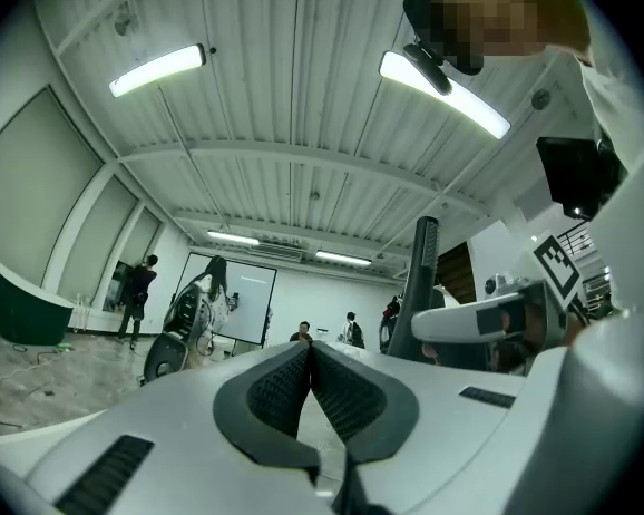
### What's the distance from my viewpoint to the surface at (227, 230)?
Approximately 415 cm

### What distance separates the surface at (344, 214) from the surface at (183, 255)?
Approximately 517 cm

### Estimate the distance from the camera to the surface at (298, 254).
Approximately 509 cm

